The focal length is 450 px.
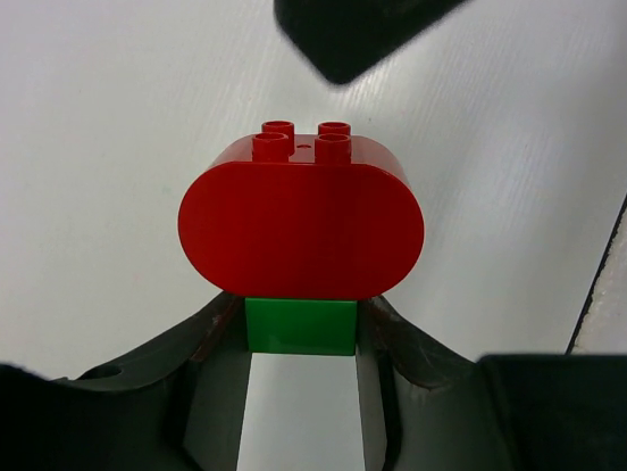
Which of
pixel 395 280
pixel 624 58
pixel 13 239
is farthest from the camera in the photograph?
pixel 13 239

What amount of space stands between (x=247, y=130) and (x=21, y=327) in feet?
0.778

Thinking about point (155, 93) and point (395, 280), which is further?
point (155, 93)

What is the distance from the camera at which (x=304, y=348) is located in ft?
0.429

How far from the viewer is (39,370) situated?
0.351 metres

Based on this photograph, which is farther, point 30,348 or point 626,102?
point 30,348

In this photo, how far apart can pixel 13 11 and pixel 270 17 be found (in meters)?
0.201

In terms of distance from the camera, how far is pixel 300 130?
13.17 inches

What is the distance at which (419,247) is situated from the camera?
0.369ft

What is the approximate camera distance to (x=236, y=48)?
13.21 inches

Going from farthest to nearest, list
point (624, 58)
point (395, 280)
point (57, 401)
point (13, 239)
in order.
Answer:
point (13, 239), point (624, 58), point (395, 280), point (57, 401)

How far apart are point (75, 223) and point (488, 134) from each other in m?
0.323

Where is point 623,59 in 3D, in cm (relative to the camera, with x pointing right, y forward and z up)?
(22.7, 32.0, 12.9)

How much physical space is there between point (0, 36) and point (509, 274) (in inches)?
16.94

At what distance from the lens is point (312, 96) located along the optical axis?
0.333 metres

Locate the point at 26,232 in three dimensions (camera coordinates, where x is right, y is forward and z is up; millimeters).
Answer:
(-225, 348, 2)

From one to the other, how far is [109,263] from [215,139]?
12.6 cm

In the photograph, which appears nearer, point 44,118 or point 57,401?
point 57,401

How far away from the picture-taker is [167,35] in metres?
0.338

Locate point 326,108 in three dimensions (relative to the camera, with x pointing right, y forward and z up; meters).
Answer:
(0.010, 0.333, 0.095)

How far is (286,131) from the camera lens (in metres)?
0.123

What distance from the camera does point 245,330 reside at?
0.129m

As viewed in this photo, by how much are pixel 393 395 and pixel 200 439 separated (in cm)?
4.2
